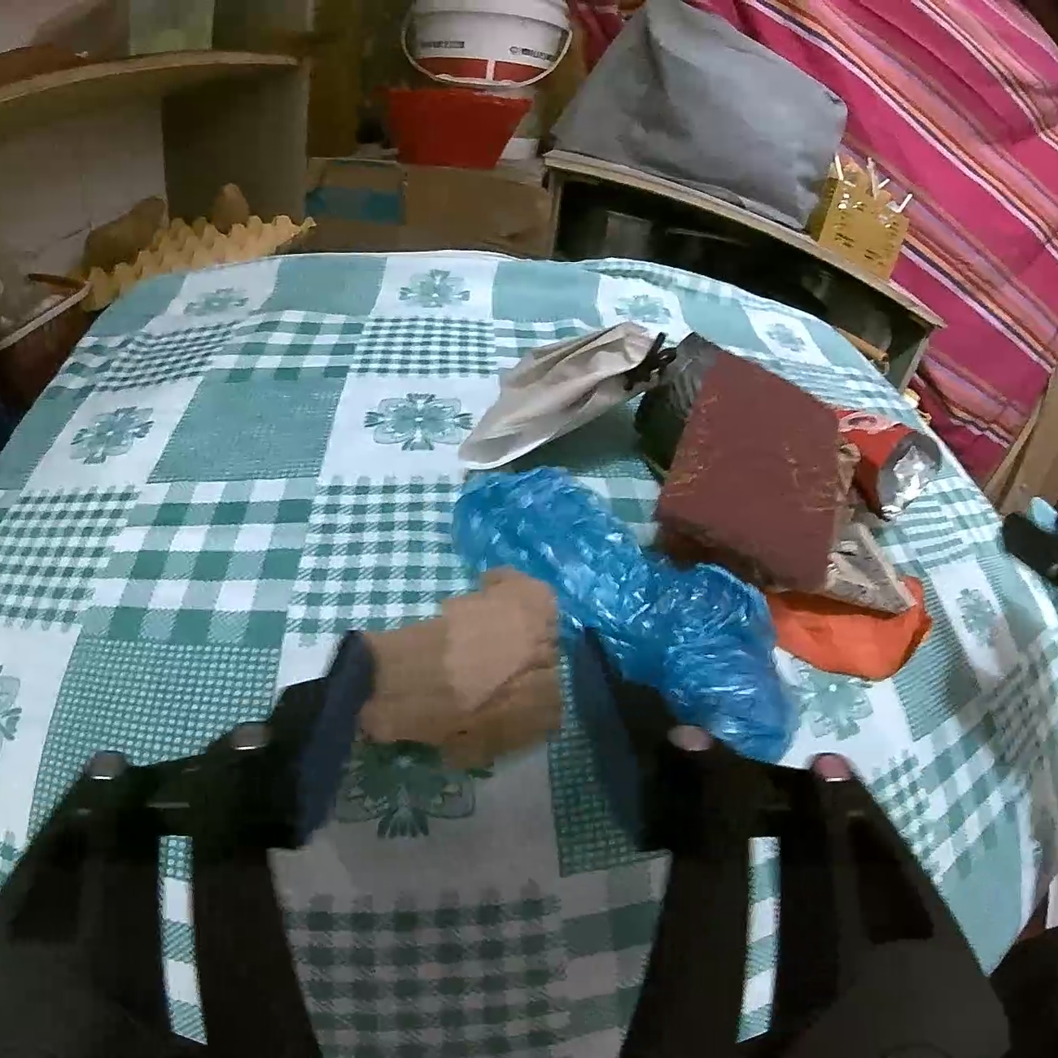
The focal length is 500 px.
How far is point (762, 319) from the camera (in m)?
0.386
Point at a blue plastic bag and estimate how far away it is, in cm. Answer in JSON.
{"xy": [622, 586], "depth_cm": 13.8}
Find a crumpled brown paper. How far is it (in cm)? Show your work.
Location: (476, 675)
Endpoints: (376, 671), (557, 665)
Span in pixels = sqrt((557 - 376)^2 + (671 - 665)^2) = 181 px
Physical span: about 4.2 cm
Depth = focal length * physical span / span in pixels = 500 * 4.2 / 181 = 11.6 cm
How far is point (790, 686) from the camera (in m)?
0.148
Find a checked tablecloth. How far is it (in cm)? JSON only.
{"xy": [240, 423], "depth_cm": 21.4}
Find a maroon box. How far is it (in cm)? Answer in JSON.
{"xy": [753, 480], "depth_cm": 14.4}
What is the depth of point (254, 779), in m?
0.064
